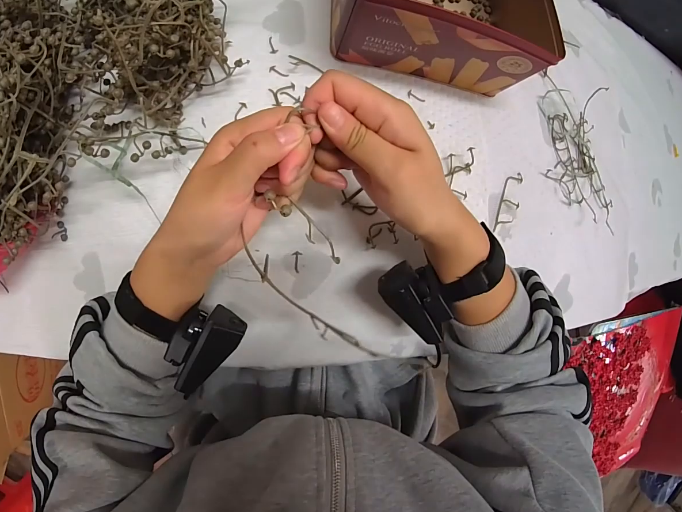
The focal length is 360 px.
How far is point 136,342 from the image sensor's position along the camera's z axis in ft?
0.740

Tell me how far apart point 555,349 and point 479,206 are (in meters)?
0.158

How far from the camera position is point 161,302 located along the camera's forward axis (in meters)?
0.220

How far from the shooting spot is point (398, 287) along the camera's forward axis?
0.258 meters

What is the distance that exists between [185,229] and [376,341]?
8.64 inches

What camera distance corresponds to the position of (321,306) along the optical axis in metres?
0.323

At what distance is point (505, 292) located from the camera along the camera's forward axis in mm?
265

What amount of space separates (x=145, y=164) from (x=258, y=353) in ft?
0.686

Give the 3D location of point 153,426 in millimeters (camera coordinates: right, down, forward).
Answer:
(-152, 151, 248)

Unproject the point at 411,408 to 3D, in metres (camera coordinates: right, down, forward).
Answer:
(0.101, 0.194, 0.428)

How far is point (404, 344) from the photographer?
351 millimetres

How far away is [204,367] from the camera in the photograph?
0.764ft

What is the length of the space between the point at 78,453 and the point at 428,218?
29.7cm

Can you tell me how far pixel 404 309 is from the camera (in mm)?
269

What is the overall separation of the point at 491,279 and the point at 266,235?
7.66 inches

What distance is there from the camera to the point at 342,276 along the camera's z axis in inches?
12.81

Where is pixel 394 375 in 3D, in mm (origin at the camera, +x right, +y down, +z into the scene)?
(73, 148, 427)
